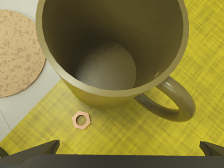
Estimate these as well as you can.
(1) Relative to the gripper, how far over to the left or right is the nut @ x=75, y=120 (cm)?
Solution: left by 4.9 cm
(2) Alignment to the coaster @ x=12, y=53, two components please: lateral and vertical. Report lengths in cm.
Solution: left by 11.6 cm, up by 6.4 cm
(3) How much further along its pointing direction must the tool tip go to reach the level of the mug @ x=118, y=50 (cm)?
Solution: 7.1 cm
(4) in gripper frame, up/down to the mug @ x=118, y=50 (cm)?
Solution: up by 6.6 cm
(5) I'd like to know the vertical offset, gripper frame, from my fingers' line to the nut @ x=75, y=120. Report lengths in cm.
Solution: up by 0.4 cm
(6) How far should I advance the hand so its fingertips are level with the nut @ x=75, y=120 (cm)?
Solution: 3.2 cm
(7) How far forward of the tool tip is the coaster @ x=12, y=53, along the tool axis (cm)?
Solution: 5.8 cm
